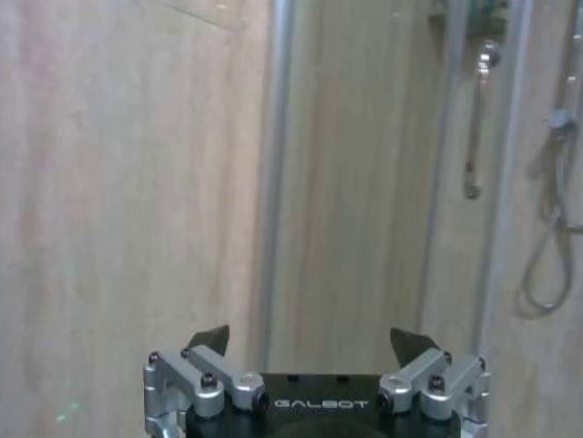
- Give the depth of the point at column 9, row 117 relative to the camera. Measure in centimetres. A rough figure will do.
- Around 54 centimetres.
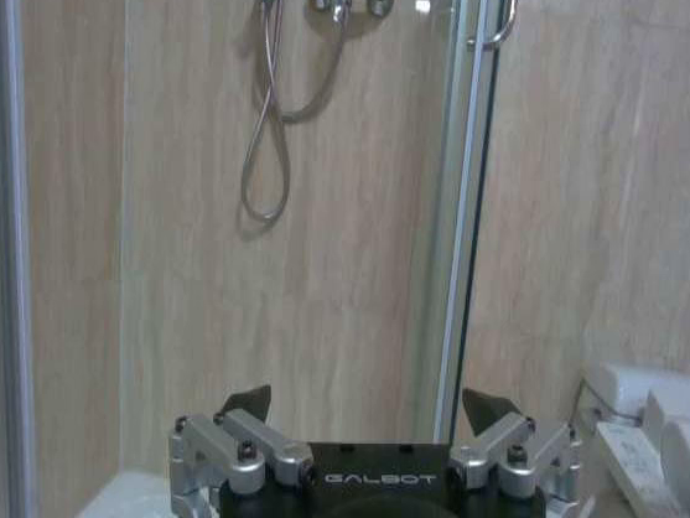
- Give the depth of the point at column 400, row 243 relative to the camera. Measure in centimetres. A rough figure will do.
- Around 100 centimetres.
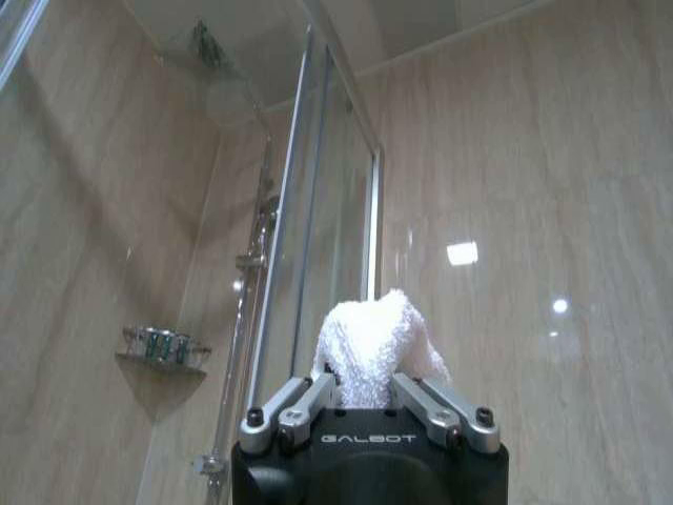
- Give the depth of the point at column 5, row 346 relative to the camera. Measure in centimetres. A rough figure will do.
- Around 92 centimetres.
